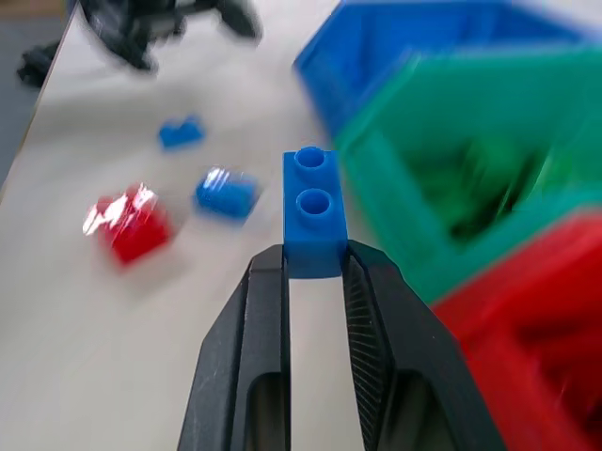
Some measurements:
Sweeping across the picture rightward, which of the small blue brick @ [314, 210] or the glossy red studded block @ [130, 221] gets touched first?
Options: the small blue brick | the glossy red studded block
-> the glossy red studded block
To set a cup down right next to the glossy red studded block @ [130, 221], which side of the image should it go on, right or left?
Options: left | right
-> left
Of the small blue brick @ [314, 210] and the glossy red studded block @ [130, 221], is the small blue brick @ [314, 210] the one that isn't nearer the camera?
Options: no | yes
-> no
